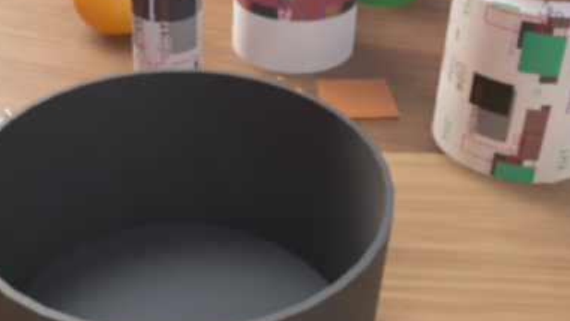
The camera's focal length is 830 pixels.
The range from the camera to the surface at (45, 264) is 40.5 centimeters.
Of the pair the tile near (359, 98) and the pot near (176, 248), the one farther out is the tile.
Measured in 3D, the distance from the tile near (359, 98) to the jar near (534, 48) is 14.3 centimeters.
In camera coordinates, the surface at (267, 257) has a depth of 42.5 centimeters.
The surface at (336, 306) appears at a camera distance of 28.3 centimeters.
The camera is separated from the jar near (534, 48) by 43.9 centimeters.
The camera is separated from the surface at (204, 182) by 42.7 centimeters.
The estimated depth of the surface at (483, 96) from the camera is 46.7 centimeters.
